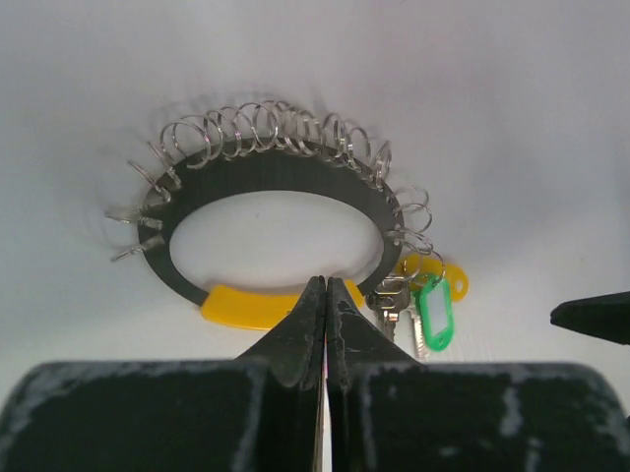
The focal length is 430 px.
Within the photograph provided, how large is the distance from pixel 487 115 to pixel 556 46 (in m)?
0.091

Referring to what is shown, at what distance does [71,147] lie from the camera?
0.178 metres

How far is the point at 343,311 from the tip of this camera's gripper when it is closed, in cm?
4.0

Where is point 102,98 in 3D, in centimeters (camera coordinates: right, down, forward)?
(-9.0, -5.8, 18.3)

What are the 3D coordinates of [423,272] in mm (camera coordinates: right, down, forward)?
(62, 21, 241)

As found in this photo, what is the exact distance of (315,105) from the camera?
0.728 ft

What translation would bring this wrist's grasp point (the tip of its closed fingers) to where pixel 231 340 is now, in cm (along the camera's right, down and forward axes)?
(-4.3, 3.1, 5.2)

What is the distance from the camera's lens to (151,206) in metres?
0.189

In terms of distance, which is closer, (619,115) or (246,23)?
(246,23)

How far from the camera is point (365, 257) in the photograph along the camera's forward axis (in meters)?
0.231

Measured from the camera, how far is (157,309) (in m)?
0.189

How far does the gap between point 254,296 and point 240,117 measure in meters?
0.086

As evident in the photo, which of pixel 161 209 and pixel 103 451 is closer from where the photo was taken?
pixel 103 451

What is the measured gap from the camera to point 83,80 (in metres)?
0.180

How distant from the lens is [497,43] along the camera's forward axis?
27.5cm

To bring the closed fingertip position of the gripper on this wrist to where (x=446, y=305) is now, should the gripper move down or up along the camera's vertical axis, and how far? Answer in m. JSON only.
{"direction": "down", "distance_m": 0.022}

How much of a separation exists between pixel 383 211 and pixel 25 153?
165mm

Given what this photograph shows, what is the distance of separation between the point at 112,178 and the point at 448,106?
7.53 inches

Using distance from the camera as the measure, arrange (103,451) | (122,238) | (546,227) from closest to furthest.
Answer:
(103,451)
(122,238)
(546,227)

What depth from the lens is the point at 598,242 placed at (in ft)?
1.025

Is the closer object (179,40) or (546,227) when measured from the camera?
(179,40)

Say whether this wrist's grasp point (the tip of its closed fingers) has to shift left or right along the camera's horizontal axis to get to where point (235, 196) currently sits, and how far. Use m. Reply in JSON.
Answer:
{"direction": "left", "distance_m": 0.042}

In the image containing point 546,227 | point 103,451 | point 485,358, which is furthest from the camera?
point 546,227

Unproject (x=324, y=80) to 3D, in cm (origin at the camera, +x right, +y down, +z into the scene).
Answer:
(0.5, -8.2, 22.4)

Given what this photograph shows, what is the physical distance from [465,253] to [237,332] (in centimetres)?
14.6

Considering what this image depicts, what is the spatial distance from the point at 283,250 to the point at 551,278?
0.656 ft

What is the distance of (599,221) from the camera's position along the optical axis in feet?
1.029
